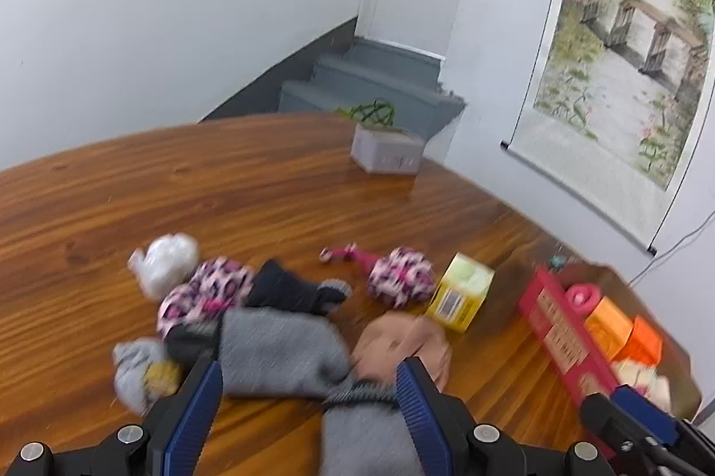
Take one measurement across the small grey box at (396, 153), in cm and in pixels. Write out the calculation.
Physical size ~ 12.5 cm
Edge pixels: (351, 145), (422, 158)
Size in pixels = sqrt((422 - 351)**2 + (158 - 145)**2) = 72 px
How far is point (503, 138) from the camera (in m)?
1.295
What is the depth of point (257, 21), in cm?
153.6
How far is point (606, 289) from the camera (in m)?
0.369
